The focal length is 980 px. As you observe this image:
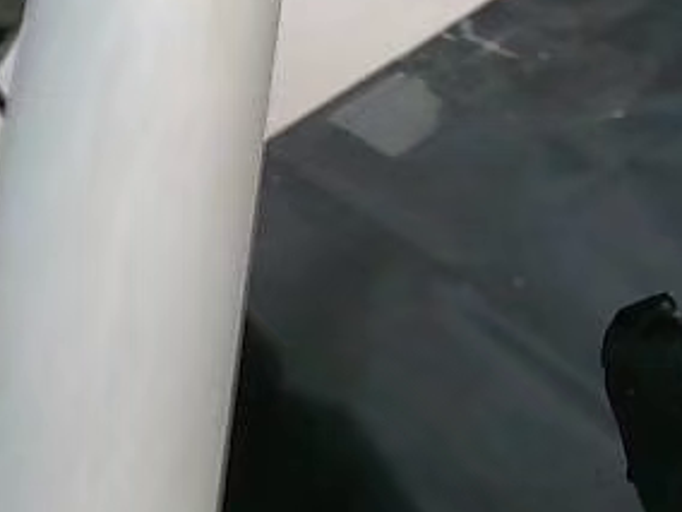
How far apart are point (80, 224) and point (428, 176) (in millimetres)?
309

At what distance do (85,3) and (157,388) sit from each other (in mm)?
58

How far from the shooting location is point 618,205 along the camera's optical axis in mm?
363

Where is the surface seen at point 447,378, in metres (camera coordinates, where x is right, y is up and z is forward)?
(0.033, -0.040, 0.318)

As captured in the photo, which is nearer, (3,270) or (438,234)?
(3,270)

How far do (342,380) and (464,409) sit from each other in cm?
4.6

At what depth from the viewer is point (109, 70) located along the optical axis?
0.13m

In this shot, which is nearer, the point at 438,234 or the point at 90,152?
the point at 90,152

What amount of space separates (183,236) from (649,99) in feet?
1.06

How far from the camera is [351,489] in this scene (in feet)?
0.97

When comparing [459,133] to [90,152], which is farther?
[459,133]

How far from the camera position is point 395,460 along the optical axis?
297 millimetres

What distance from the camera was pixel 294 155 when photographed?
472 millimetres

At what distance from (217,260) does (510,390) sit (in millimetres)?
194

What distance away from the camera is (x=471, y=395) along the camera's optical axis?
309 millimetres

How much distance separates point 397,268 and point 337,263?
27 millimetres

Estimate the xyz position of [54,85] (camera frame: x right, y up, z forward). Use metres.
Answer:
(-0.041, 0.024, 0.133)

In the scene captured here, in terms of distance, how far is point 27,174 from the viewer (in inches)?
5.03

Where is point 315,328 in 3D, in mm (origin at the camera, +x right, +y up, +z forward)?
(-11, -27, 359)

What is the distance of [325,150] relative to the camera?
466 millimetres

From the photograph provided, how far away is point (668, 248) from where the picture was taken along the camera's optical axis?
0.34 meters
